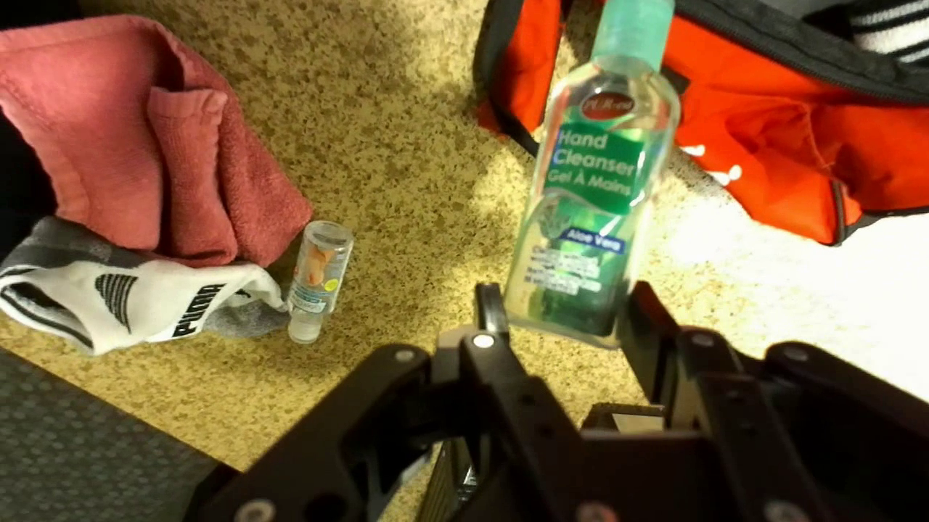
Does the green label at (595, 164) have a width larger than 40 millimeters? Nope
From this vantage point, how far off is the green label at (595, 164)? About 148 millimeters
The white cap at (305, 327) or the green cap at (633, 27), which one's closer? The green cap
